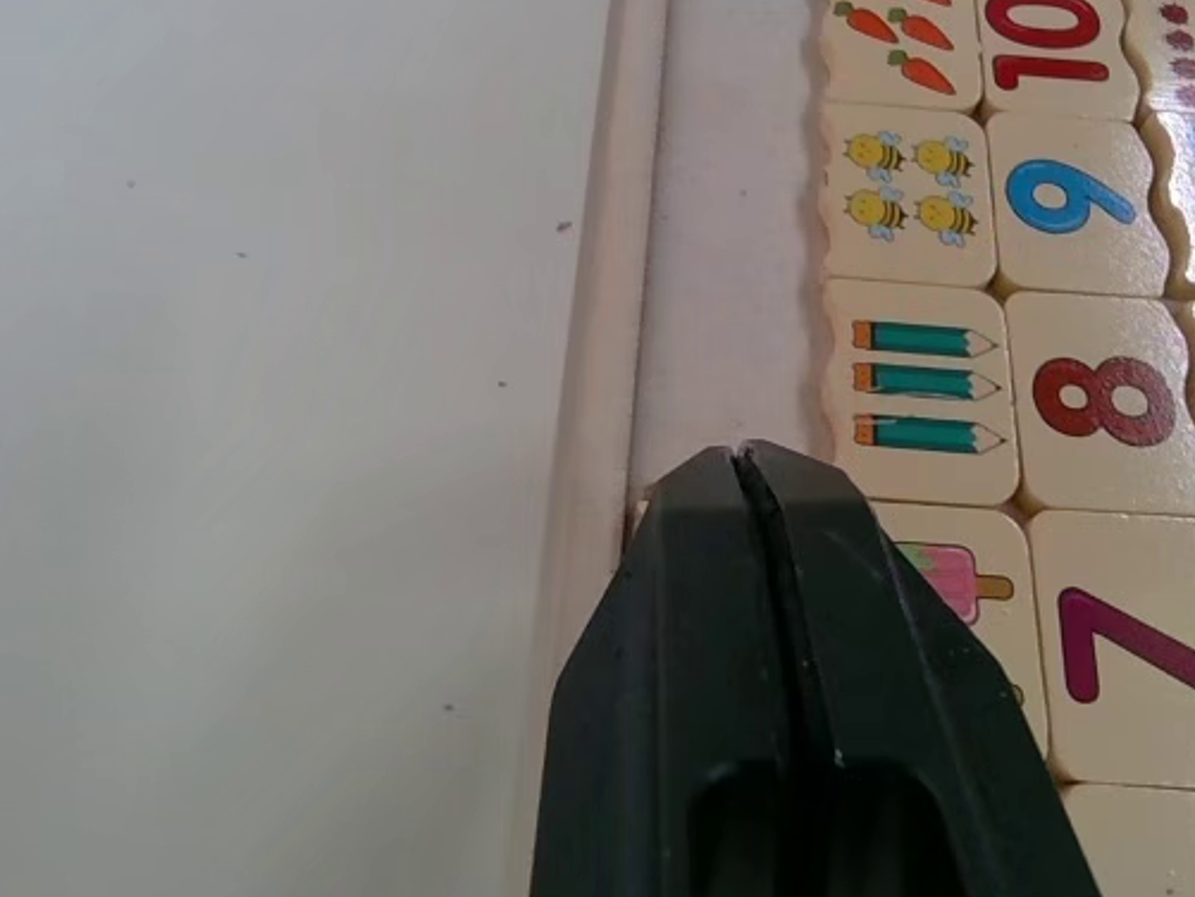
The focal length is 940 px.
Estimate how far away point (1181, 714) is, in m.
0.119
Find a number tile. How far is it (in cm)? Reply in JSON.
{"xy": [1193, 869], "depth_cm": 11.2}
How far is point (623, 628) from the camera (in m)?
0.068
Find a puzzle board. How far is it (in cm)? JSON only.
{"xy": [711, 158], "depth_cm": 15.9}
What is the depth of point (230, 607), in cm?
12.5
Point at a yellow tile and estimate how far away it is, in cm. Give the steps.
Pixel: (1076, 230)
Endpoints: (995, 205), (1148, 205)
Size in the image = 1148 - 995 = 153 px
True size: about 2.6 cm
Depth = focal length * true size / size in the image = 940 * 2.6 / 153 = 16.0 cm
